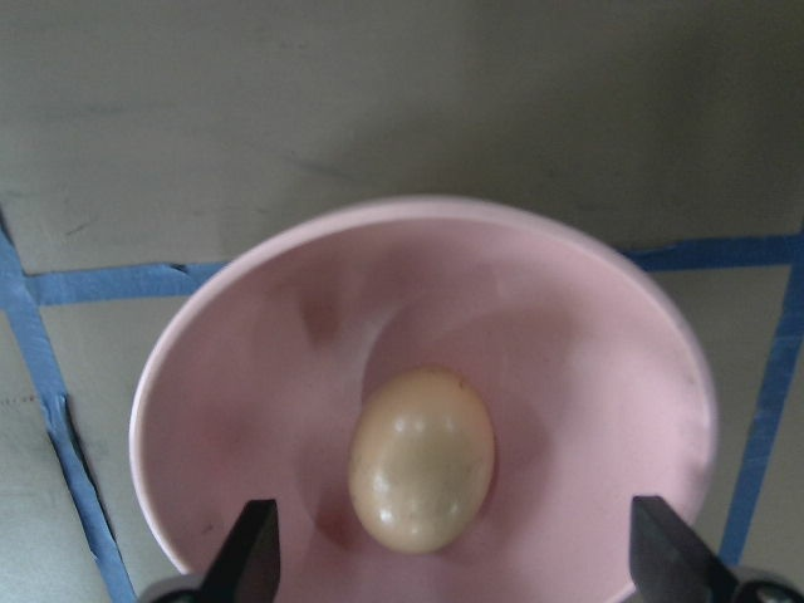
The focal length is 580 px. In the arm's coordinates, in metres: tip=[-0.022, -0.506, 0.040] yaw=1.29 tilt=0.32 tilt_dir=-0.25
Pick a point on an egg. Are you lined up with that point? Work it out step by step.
Egg: pixel (420, 459)
Where the gripper would land: (449, 502)
Gap right in the picture: about -0.008 m
Gap up in the picture: about 0.013 m
Picture right, in the arm's axes = (cos(yaw), sin(yaw)) = (cos(1.29), sin(1.29)) = (0.277, 0.961)
Picture up, in the arm's axes = (-sin(yaw), cos(yaw)) = (-0.961, 0.277)
Move = gap right * picture right + gap up * picture up = -0.008 * (0.277, 0.961) + 0.013 * (-0.961, 0.277) = (-0.015, -0.004) m
Goal = tip + move = (-0.022, -0.506) + (-0.015, -0.004) = (-0.037, -0.510) m
Distance to move = sqrt((-0.015)^2 + (-0.004)^2) = 0.016 m
Lined up (within 0.02 m)? 0.016 < 0.02, so yes
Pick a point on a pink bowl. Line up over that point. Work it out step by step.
Pink bowl: pixel (565, 351)
Where the gripper would land: (449, 502)
Gap right in the picture: about 0.035 m
Gap up in the picture: about 0.036 m
Picture right, in the arm's axes = (cos(yaw), sin(yaw)) = (cos(1.29), sin(1.29)) = (0.277, 0.961)
Picture up, in the arm's axes = (-sin(yaw), cos(yaw)) = (-0.961, 0.277)
Move = gap right * picture right + gap up * picture up = 0.035 * (0.277, 0.961) + 0.036 * (-0.961, 0.277) = (-0.025, 0.044) m
Goal = tip + move = (-0.022, -0.506) + (-0.025, 0.044) = (-0.047, -0.462) m
Distance to move = sqrt((-0.025)^2 + 0.044^2) = 0.051 m
Already lined up (within 0.02 m)? 0.051 >= 0.02, so no
